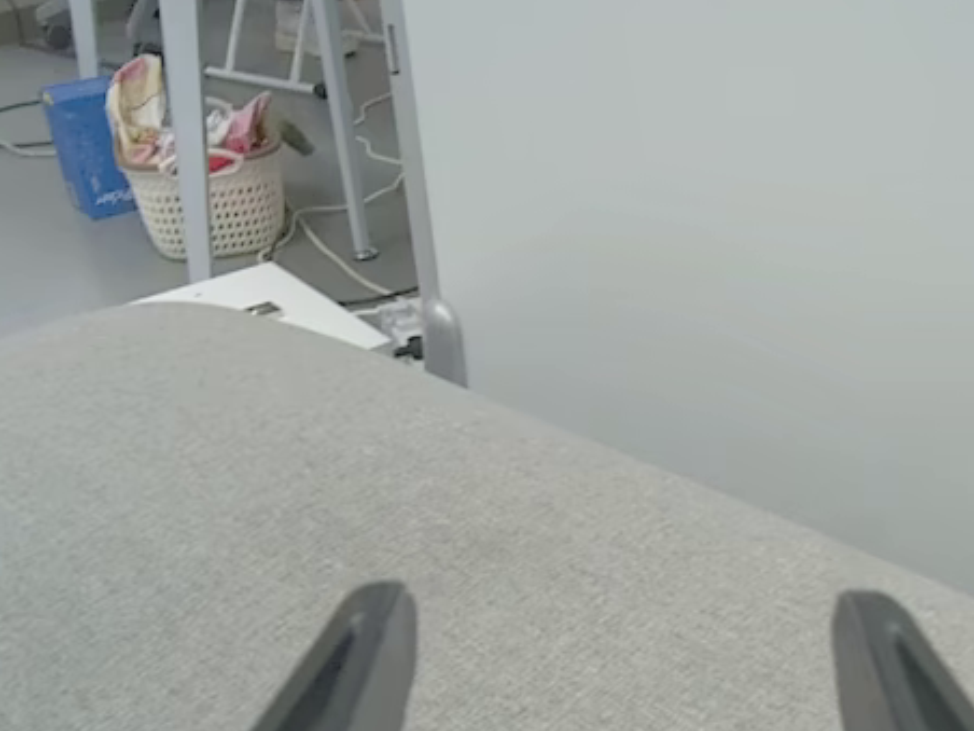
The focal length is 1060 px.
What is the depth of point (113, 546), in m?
0.43
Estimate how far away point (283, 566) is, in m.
0.41
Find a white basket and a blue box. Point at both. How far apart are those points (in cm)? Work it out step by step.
White basket: pixel (248, 186), depth ≈ 157.2 cm
Blue box: pixel (76, 100), depth ≈ 169.1 cm
Gap in the image plane ≈ 36.6 cm
Depth gap = 169.1 - 157.2 = 11.9 cm
Straight-line distance = √(gap in the image plane² + depth gap²) = √(36.6² + 11.9²) = 38.5 cm
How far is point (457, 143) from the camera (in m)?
0.78
